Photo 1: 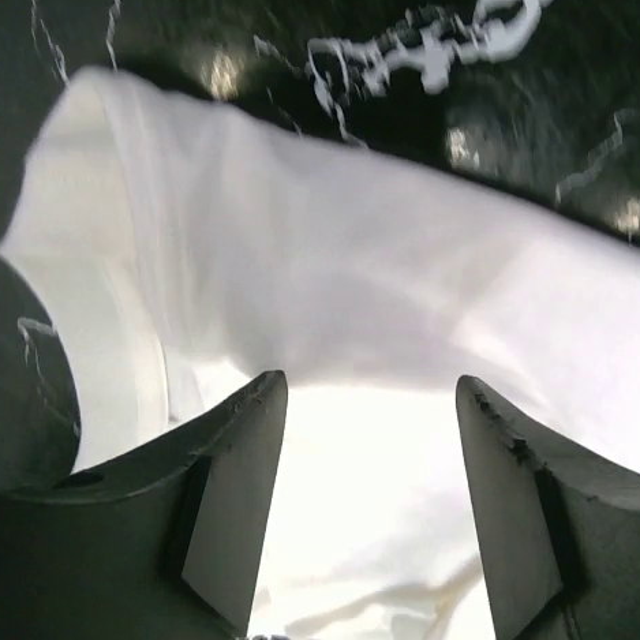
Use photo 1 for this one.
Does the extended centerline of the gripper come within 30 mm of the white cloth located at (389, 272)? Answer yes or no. yes
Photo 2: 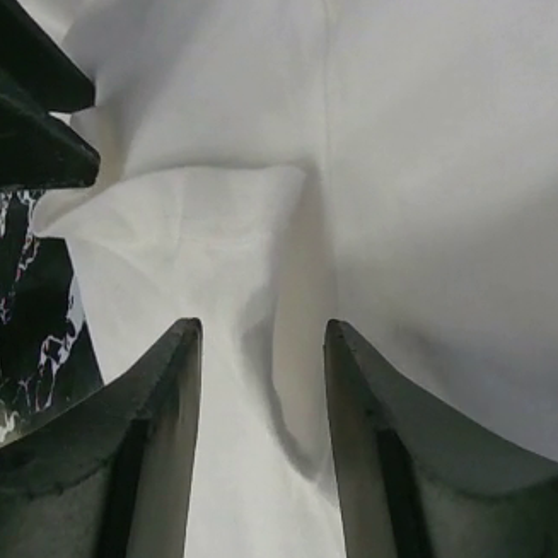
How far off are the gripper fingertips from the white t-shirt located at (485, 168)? That's about 61 mm.
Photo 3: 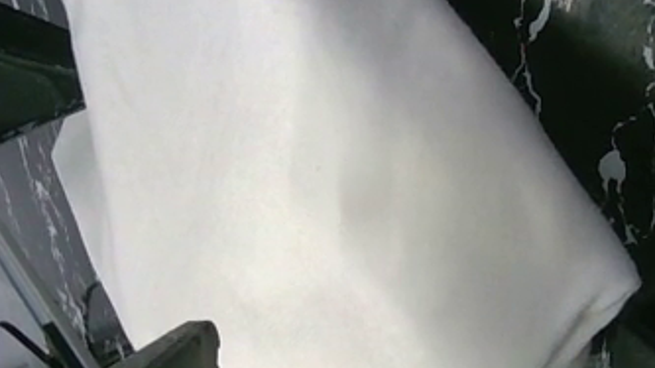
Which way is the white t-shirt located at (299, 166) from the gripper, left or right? Left, I think.
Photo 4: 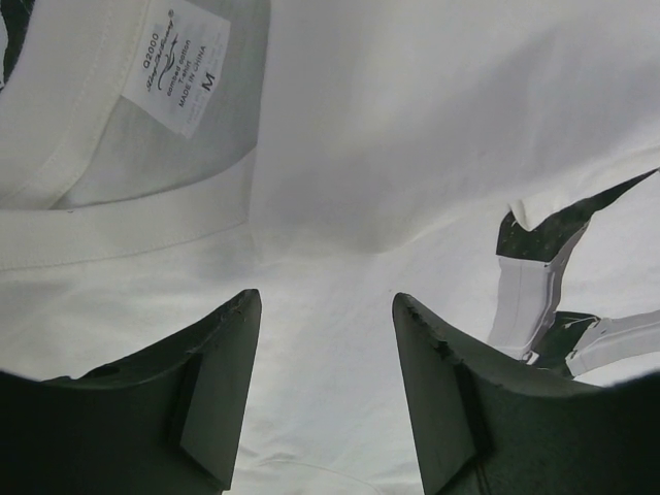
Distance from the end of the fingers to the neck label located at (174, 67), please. 90 mm away.
